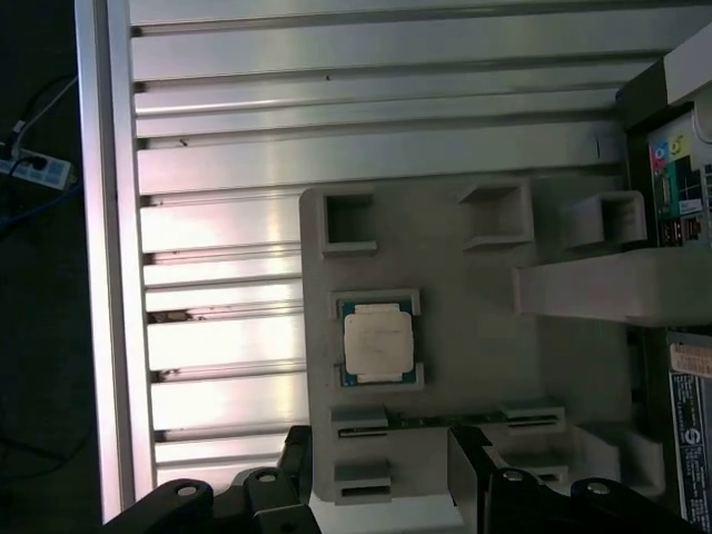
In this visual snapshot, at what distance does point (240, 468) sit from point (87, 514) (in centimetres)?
109.6

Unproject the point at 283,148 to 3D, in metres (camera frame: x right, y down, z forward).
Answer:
(-0.049, -0.086, 0.302)

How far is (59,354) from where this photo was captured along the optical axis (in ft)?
3.578

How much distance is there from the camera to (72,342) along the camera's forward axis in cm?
109.2

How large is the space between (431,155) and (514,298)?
113 mm

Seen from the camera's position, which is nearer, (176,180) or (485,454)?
(485,454)

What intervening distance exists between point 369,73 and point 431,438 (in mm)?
252

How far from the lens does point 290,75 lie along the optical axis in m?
0.306

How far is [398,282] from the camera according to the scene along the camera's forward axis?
0.293 metres

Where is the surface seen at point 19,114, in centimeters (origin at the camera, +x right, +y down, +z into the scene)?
(-85.5, -40.8, 111.3)

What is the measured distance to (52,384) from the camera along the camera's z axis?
1089 mm

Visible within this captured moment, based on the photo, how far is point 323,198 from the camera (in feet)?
0.845

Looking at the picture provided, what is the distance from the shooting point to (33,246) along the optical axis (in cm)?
109.4

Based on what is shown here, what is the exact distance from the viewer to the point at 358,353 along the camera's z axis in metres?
0.277

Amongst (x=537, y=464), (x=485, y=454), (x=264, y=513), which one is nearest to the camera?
(x=264, y=513)

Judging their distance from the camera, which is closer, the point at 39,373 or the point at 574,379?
the point at 574,379

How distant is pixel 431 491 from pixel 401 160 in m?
0.223
